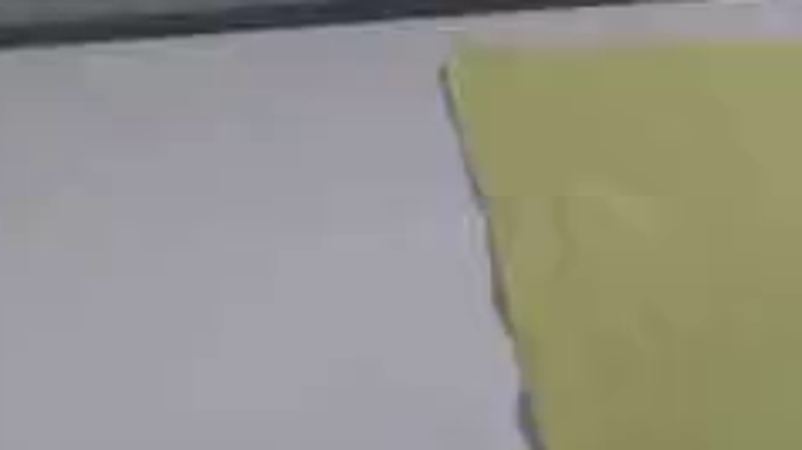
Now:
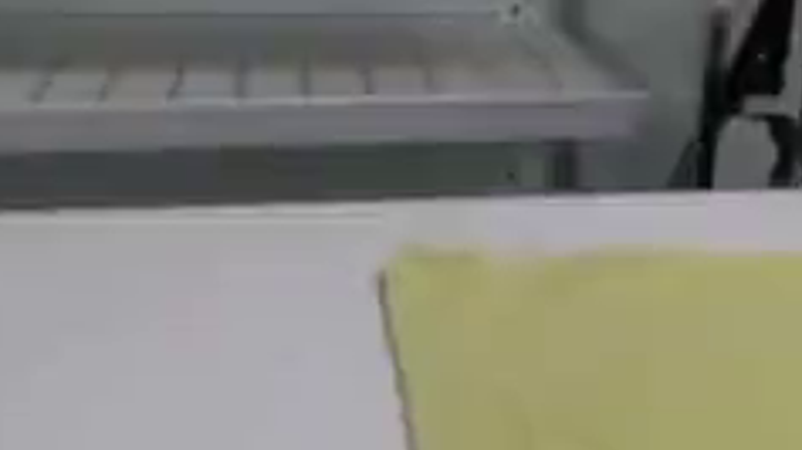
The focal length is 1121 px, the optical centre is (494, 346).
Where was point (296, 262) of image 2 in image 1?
[376, 61]
